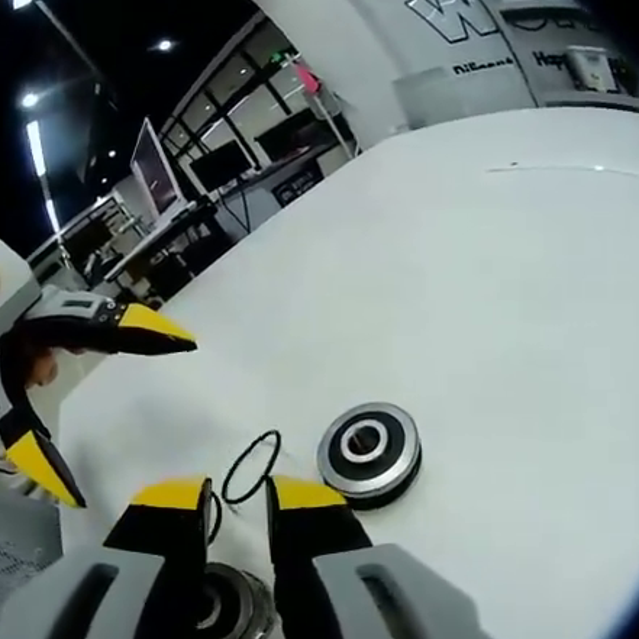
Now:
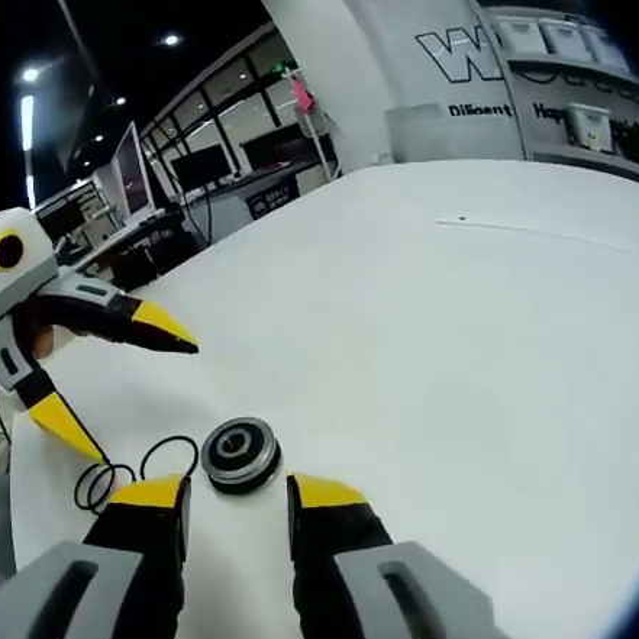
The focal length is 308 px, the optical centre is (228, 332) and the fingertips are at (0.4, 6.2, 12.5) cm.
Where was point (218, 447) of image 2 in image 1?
[342, 447]
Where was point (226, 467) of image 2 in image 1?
[358, 475]
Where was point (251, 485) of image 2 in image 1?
[394, 494]
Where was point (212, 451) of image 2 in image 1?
[332, 457]
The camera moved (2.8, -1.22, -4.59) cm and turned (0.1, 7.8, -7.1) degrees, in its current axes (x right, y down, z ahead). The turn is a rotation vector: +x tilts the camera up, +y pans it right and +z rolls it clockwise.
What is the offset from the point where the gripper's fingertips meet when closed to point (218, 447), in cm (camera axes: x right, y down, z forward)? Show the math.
Same point in image 1: (342, 447)
Lens distortion: too large to triangulate
Depth by eye ≈ 15.8 cm
Right of the camera ≈ -0.6 cm
Down from the camera ≈ 6.2 cm
Offset = (right, down, depth) - fingertips = (-0.6, 6.2, 15.8) - (0.4, 6.2, 12.5) = (-1.0, 0.0, 3.3) cm
Would closing now pinch that exact spot? no
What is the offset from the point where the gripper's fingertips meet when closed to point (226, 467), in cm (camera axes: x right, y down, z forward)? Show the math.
Same point in image 1: (358, 475)
Lens distortion: too large to triangulate
Depth by eye ≈ 14.6 cm
Right of the camera ≈ -0.1 cm
Down from the camera ≈ 6.8 cm
Offset = (right, down, depth) - fingertips = (-0.1, 6.8, 14.6) - (0.4, 6.2, 12.5) = (-0.5, 0.6, 2.1) cm
Would closing now pinch that exact spot? no
